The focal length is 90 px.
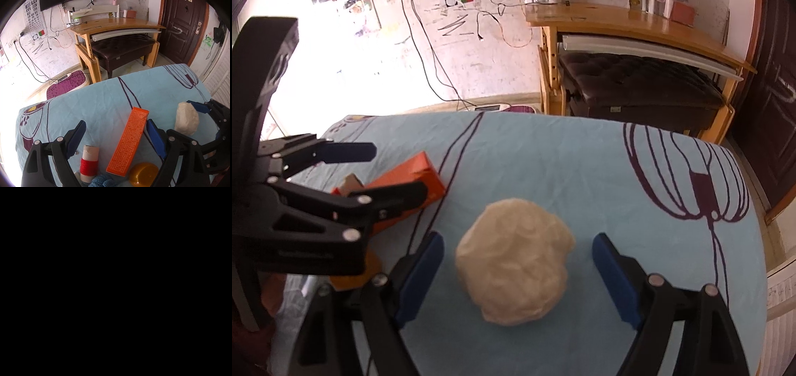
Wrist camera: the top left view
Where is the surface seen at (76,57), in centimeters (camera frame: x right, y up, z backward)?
(-60.8, 63.3, -117.5)

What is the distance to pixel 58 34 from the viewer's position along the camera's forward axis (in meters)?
0.72

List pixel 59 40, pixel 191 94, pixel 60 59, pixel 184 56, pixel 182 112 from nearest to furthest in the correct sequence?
pixel 182 112 < pixel 191 94 < pixel 59 40 < pixel 60 59 < pixel 184 56

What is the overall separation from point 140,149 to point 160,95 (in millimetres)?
106

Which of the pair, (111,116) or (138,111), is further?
(111,116)

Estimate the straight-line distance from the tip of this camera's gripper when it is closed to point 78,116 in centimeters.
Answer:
6.0

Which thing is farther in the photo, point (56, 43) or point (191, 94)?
point (56, 43)

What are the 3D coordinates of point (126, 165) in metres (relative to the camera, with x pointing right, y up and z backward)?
(0.012, -0.077, -0.079)

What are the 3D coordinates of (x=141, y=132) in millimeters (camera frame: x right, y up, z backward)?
(32, -42, -99)

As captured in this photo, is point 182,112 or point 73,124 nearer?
point 182,112

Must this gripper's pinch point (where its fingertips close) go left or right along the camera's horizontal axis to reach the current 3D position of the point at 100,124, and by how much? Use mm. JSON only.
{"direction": "left", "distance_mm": 22}

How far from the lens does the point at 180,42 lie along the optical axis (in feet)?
3.42

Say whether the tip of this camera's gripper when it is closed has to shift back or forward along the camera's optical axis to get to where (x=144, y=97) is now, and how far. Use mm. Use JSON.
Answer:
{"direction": "forward", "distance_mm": 22}

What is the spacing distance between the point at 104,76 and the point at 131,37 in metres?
0.65

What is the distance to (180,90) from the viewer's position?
0.538 feet

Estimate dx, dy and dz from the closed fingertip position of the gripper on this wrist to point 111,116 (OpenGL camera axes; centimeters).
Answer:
(-0.7, 0.7, -0.4)

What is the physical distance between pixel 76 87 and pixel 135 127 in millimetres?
996

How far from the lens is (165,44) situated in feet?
4.42

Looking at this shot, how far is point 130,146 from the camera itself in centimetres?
9.1

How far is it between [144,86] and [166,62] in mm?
1799

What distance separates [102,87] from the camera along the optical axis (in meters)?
0.16

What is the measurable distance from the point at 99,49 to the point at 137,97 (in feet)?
2.65

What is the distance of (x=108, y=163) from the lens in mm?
98

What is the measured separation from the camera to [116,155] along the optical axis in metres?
0.09

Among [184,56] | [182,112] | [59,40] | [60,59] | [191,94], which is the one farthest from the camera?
[184,56]

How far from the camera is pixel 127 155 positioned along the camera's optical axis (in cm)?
8.6

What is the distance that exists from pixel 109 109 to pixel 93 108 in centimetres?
2.7
